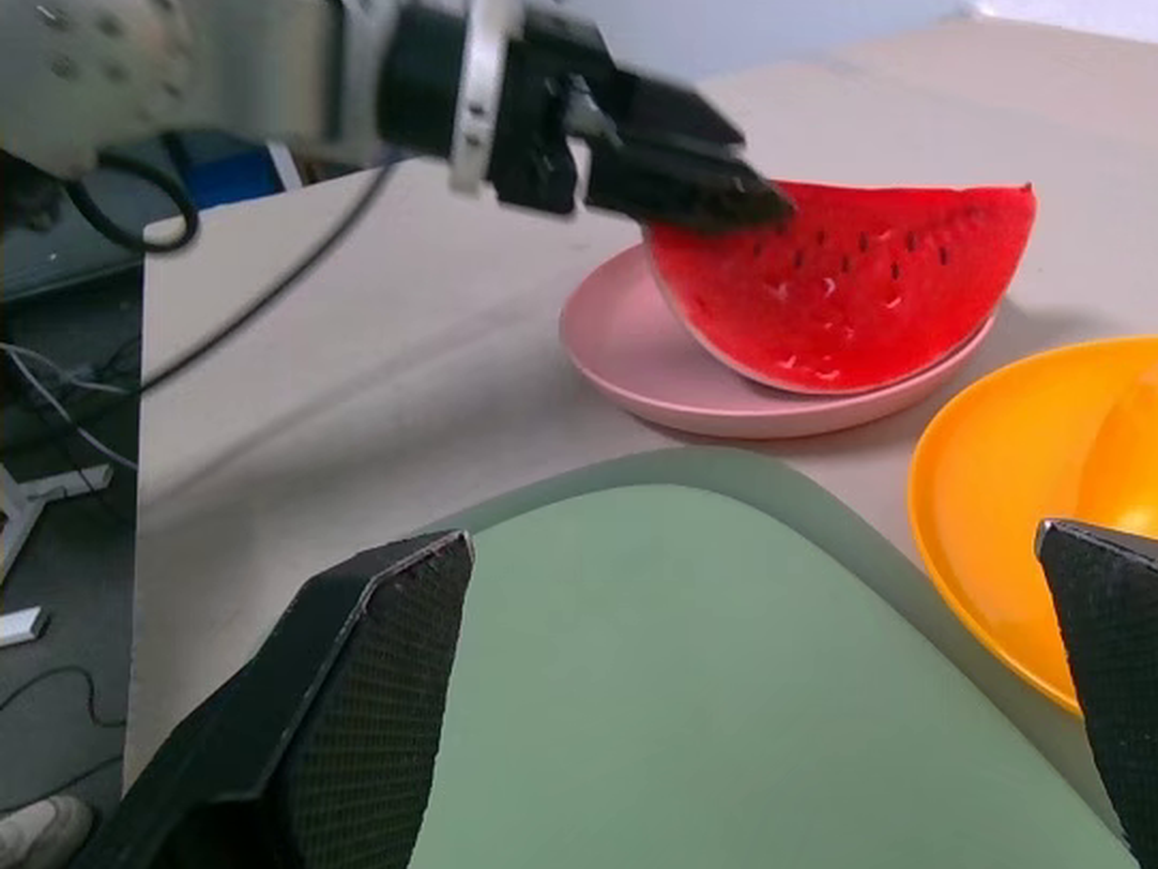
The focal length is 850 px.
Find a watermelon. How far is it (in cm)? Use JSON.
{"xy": [852, 296], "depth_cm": 31.6}
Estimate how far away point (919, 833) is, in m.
0.199
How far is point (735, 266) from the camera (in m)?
0.315
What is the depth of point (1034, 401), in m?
0.302
